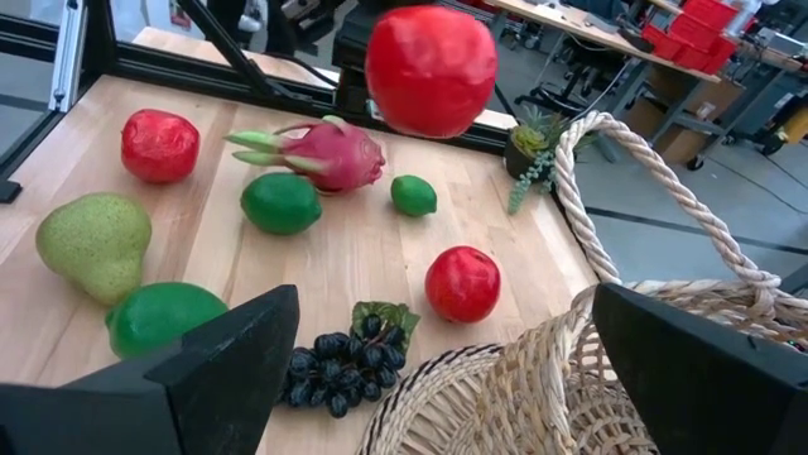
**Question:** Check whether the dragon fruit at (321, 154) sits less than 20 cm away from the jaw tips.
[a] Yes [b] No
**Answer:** b

